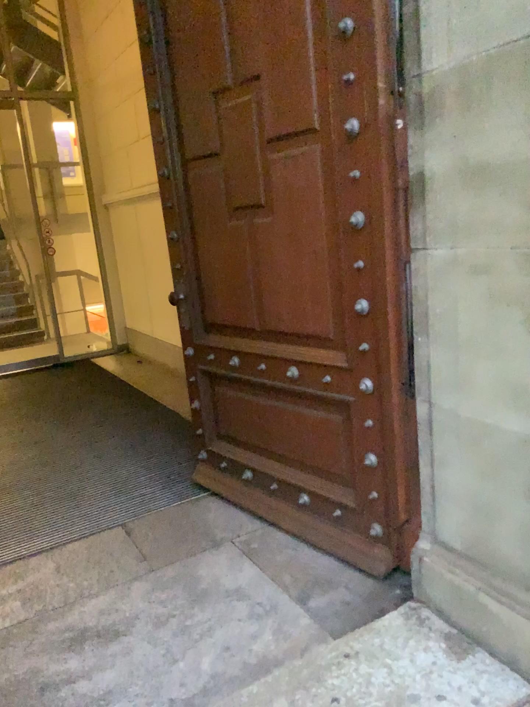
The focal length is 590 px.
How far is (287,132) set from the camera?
222cm

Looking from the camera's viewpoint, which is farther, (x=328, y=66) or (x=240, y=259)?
(x=240, y=259)

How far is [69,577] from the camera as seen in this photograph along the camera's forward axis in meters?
2.46

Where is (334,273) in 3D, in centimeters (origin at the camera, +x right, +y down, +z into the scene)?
(26, -27, 218)

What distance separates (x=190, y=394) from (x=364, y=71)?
189cm

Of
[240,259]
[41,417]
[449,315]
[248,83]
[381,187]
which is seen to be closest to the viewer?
[449,315]

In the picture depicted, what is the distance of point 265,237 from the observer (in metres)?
2.45

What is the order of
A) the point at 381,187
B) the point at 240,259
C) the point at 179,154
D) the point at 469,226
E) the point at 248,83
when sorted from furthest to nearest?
1. the point at 179,154
2. the point at 240,259
3. the point at 248,83
4. the point at 381,187
5. the point at 469,226

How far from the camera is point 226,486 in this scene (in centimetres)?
300

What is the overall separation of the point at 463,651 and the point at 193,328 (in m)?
1.87

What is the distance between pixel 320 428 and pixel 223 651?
916mm

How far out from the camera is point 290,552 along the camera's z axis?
250 cm

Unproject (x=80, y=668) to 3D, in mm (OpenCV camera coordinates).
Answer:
(-607, 1066, 1940)

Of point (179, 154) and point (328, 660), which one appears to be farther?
point (179, 154)

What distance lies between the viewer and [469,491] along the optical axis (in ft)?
6.12

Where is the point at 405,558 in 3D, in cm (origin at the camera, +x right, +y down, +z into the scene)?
(54, 81, 223)

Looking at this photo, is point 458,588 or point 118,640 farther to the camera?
point 118,640

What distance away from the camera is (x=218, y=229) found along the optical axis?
271 cm

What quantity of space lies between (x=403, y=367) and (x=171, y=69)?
173 cm

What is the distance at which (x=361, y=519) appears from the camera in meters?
2.38

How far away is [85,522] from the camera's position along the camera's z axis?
2.92 meters

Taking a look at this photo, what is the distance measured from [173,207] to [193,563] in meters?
1.69

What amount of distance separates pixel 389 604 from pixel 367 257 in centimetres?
124
